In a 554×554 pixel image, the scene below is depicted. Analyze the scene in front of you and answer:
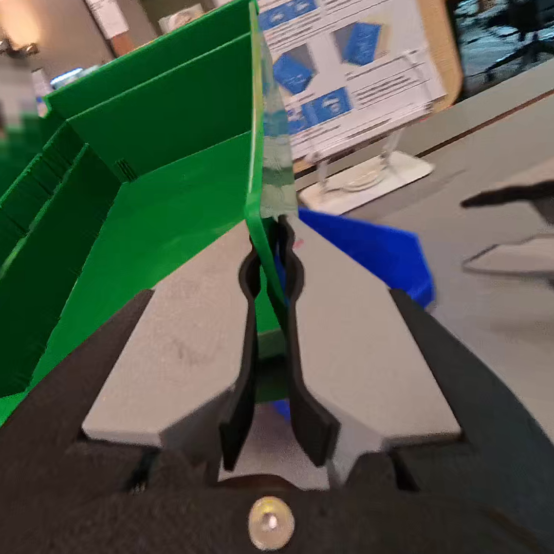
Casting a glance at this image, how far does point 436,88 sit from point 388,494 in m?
0.684

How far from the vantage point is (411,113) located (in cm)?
59.9

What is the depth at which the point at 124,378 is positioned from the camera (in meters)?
0.074

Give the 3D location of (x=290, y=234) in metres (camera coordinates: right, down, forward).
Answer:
(0.004, -0.013, 0.116)

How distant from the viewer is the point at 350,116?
60.4cm

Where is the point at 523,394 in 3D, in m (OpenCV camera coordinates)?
(0.208, 0.097, 0.341)

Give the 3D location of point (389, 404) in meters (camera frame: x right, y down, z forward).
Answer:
(0.020, 0.022, 0.071)

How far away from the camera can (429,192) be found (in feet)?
2.128

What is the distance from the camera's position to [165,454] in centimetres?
6.3

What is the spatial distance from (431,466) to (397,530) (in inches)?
0.55

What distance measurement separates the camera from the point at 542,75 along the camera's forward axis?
2.836 feet

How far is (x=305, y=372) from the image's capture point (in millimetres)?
76

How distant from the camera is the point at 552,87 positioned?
31.26 inches

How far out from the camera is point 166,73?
313mm
